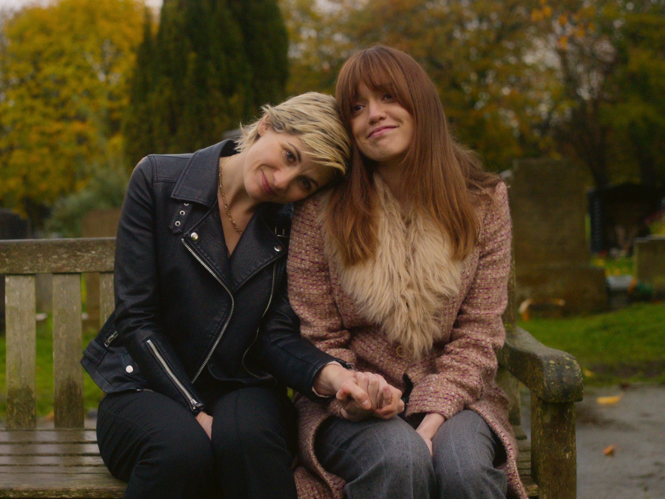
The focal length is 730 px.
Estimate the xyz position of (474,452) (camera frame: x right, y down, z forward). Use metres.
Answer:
(0.42, 0.61, 2.19)

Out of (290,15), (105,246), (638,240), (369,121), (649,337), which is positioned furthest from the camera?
(290,15)

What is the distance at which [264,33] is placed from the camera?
10.7 metres

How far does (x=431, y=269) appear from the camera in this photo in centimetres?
251

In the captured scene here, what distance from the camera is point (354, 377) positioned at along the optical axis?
90.5 inches

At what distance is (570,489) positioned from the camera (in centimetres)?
231

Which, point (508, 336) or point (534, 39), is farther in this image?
point (534, 39)

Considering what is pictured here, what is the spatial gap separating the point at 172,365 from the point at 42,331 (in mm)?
5514

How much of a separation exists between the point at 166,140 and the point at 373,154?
8515 millimetres

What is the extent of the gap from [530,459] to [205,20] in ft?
30.1

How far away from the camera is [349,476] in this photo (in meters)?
2.26

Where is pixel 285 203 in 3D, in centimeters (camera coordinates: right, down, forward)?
(-17, -17, 271)

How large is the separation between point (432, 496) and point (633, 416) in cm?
304

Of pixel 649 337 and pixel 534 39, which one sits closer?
pixel 649 337

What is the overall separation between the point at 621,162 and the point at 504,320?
31.0 metres

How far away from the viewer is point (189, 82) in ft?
33.8

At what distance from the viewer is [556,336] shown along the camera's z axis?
723cm

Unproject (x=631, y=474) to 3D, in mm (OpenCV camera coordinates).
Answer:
(1512, 1140, 3720)

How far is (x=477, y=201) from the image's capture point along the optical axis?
264 cm

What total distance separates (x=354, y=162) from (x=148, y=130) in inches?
350

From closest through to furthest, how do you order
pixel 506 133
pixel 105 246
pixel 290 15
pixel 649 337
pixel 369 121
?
pixel 369 121 < pixel 105 246 < pixel 649 337 < pixel 506 133 < pixel 290 15

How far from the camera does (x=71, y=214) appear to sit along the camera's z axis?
1915cm

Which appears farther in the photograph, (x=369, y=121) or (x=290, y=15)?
(x=290, y=15)
